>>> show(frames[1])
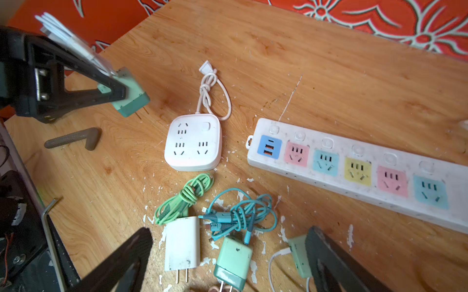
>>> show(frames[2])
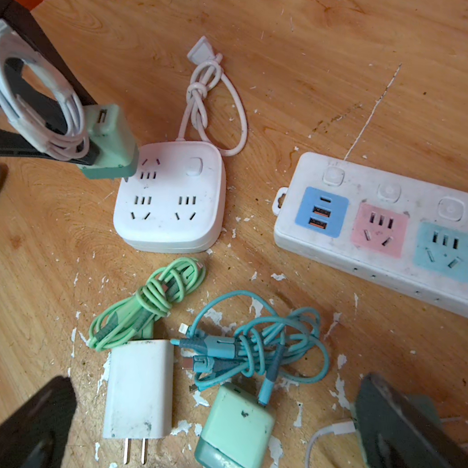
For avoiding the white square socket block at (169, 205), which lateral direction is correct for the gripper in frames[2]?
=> Right.
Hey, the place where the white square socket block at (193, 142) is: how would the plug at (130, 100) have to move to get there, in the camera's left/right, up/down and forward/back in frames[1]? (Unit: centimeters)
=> Right by 6.4 cm, down by 5.0 cm and forward by 7.9 cm.
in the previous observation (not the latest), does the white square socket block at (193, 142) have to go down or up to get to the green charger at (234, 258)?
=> Down.
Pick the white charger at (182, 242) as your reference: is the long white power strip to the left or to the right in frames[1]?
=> Right.
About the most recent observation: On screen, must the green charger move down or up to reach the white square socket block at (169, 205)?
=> Up.
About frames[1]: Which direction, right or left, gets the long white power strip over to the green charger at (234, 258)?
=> Left.
